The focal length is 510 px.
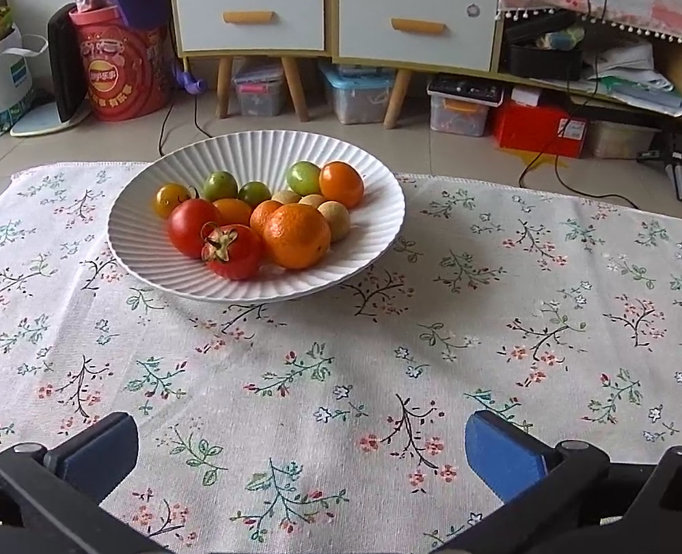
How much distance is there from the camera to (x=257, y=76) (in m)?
1.18

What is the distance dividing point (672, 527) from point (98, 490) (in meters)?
0.11

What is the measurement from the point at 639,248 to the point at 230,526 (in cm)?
37.3

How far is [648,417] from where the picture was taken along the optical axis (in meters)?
0.25

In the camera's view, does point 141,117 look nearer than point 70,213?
No

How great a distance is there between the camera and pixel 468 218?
0.39m

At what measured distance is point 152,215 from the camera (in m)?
0.34

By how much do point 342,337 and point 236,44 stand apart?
998 millimetres

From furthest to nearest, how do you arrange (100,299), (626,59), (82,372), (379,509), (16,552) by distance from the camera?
(626,59), (100,299), (82,372), (379,509), (16,552)

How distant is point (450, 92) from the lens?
3.603 ft

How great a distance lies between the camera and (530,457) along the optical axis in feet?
0.30

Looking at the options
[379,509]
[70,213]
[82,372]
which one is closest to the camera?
[379,509]

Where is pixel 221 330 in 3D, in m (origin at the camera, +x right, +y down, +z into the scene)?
(-0.072, 0.032, 0.300)

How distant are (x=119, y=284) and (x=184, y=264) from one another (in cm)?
5.3

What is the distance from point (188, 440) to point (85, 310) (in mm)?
129

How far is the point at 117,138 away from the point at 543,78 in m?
1.04

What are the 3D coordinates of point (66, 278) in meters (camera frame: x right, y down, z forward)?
(-0.199, 0.000, 0.332)

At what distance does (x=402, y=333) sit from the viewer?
0.30 meters

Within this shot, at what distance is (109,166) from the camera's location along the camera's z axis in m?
0.45

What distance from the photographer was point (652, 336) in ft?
1.00

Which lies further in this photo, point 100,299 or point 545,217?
point 545,217

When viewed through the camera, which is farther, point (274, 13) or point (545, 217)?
point (274, 13)

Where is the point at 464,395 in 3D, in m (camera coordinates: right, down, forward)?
(0.068, 0.064, 0.267)
